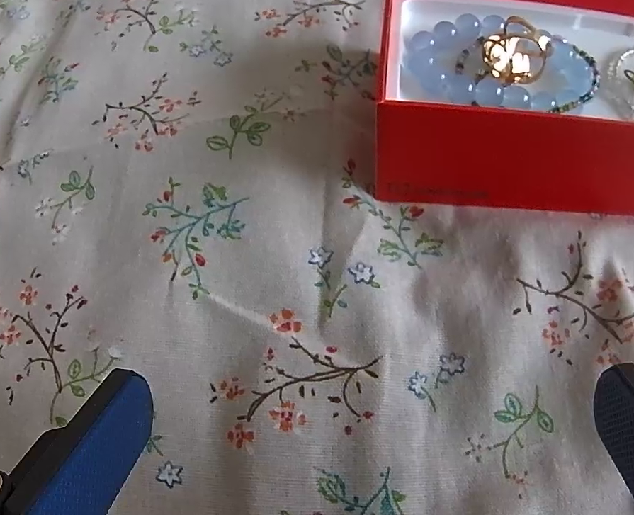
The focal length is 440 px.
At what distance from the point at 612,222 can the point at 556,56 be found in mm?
75

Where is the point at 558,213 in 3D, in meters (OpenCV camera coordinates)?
(0.100, -0.017, 0.198)

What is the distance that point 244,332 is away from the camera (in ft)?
0.612

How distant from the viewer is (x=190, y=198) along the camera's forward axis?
21.4 centimetres

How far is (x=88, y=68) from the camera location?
10.59 inches

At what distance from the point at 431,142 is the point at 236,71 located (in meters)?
0.121

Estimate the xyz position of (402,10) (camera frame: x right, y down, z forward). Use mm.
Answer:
(36, -109, 207)

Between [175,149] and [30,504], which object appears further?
[175,149]

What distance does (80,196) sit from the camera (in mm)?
226

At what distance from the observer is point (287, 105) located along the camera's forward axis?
23.2cm

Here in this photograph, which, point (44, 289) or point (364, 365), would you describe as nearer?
point (364, 365)

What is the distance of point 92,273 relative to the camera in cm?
20.5

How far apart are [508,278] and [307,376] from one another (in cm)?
8.5

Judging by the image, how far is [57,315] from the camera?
0.198 m

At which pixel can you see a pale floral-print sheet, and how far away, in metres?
(163, 230), 0.209 metres

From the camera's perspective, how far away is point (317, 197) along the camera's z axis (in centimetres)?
20.8

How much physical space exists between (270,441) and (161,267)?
0.081 metres

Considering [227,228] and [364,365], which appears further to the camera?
[227,228]
